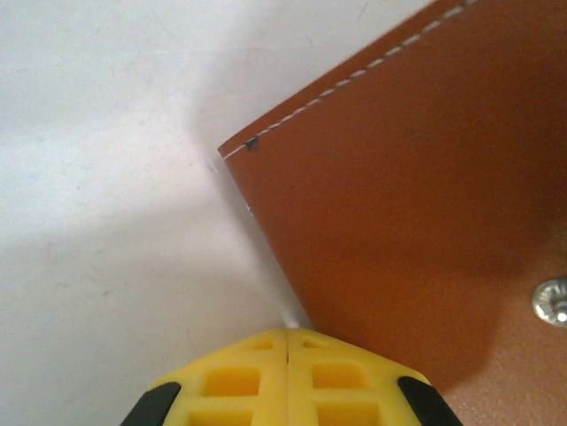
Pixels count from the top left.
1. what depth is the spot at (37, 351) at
75mm
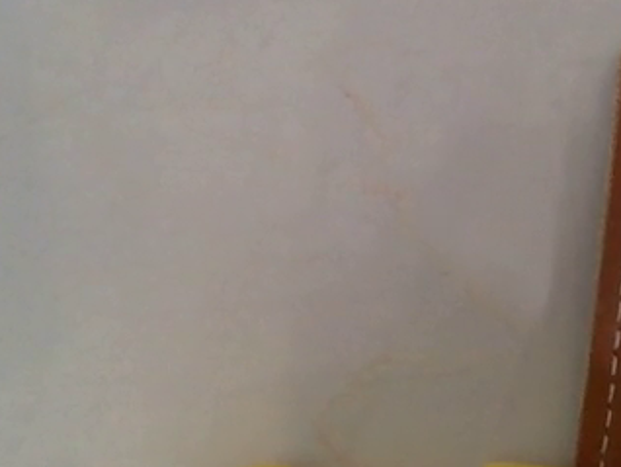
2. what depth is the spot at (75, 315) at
94mm
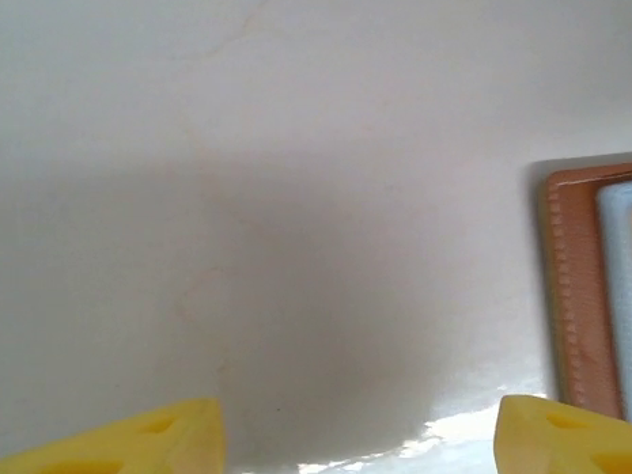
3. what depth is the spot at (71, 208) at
124mm
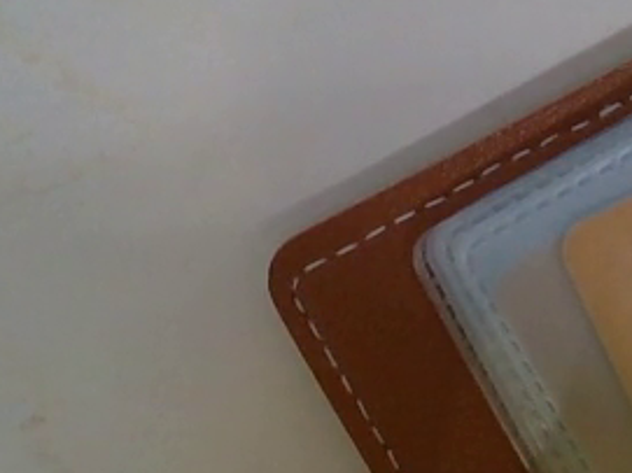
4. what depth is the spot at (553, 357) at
79mm
